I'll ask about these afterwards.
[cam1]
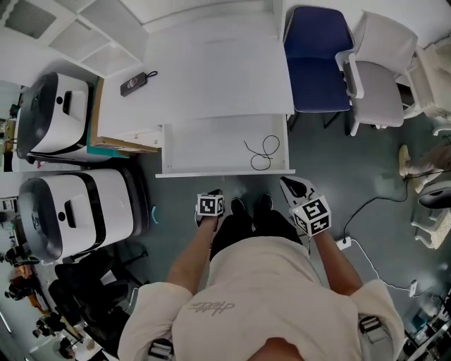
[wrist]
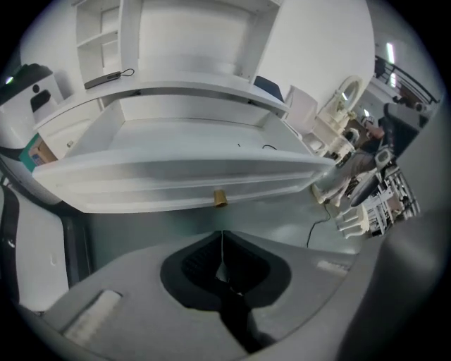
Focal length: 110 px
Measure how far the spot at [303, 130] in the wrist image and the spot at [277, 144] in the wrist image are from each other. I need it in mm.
1092 millimeters
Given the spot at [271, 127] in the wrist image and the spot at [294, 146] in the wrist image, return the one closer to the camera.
The spot at [294, 146] in the wrist image sits closer.
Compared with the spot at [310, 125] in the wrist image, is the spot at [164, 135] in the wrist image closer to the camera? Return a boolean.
true
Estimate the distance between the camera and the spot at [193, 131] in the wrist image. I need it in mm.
Looks like 298 millimeters.
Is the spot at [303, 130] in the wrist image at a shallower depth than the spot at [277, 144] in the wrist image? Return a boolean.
false
